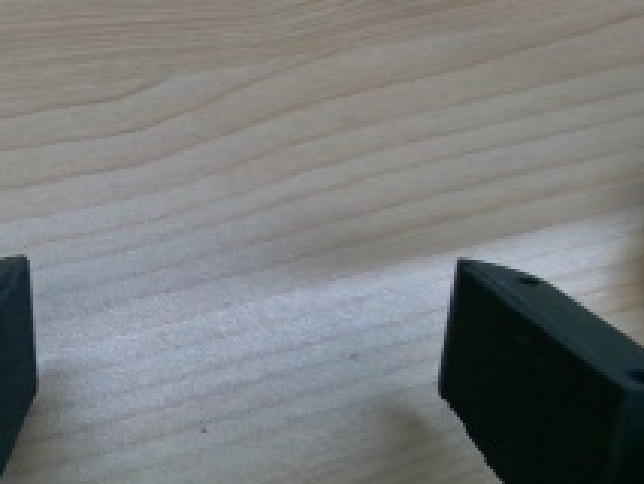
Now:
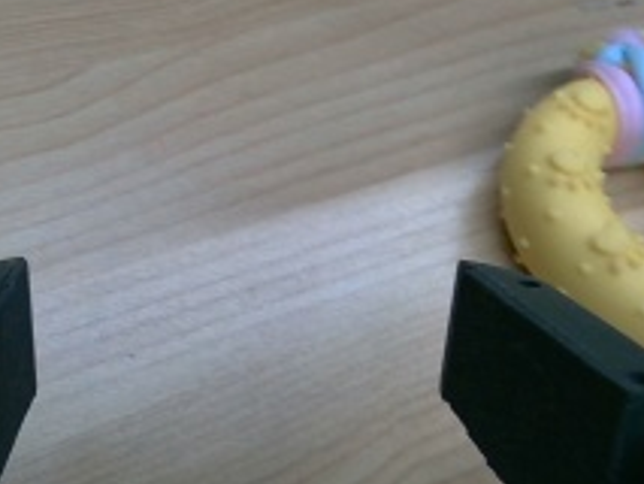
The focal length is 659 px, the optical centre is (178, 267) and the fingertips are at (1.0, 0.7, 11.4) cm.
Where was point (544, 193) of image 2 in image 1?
out of view
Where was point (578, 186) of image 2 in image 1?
out of view
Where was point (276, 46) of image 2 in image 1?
[385, 69]
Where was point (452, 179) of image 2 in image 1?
[595, 240]
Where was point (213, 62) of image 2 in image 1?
[310, 82]
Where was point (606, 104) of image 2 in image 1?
out of view
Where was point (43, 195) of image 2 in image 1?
[106, 221]
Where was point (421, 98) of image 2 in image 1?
[557, 140]
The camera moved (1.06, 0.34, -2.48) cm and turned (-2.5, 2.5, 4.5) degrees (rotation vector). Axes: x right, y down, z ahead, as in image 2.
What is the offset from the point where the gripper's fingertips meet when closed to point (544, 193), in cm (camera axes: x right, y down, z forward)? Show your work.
In image 1: out of view, so can't triangulate
Estimated depth ≈ 13.2 cm
Right of the camera = (x - centre x) · depth / focal length = (544 - 178) · 13.2 / 659 = 7.3 cm
Down from the camera = (y - centre y) · depth / focal length = (193 - 267) · 13.2 / 659 = -1.5 cm
Offset = (right, down, depth) - fingertips = (7.3, -1.5, 13.2) - (1.0, 0.7, 11.4) = (6.3, -2.2, 1.8) cm
If I closed now, would that point be between the fingertips? no
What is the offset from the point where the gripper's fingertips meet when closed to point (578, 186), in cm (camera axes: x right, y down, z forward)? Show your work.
In image 1: out of view, so can't triangulate
Estimated depth ≈ 13.0 cm
Right of the camera = (x - centre x) · depth / focal length = (578 - 178) · 13.0 / 659 = 7.9 cm
Down from the camera = (y - centre y) · depth / focal length = (186 - 267) · 13.0 / 659 = -1.6 cm
Offset = (right, down, depth) - fingertips = (7.9, -1.6, 13.0) - (1.0, 0.7, 11.4) = (6.9, -2.3, 1.6) cm
If I closed now, would that point be between the fingertips? no
